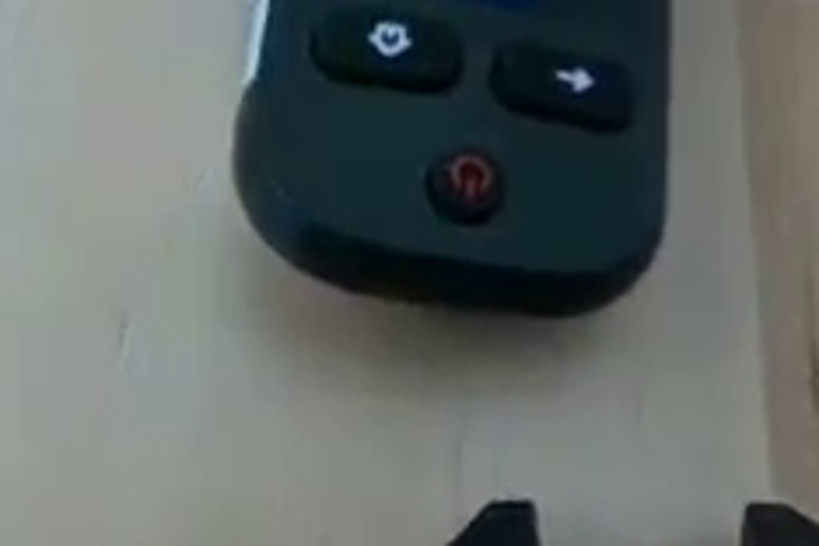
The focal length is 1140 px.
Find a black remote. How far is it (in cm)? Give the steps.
Location: (449, 120)
Opposite edges: (259, 7), (665, 15)
Size in pixels = √((665 - 259)² + (15 - 7)²) = 406 px
Actual size ≈ 3.8 cm
Distance = focal length × actual size / size in pixels = 1140 × 3.8 / 406 = 10.7 cm
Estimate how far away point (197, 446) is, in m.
0.105
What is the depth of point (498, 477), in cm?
11.0
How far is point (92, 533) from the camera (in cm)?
10.1
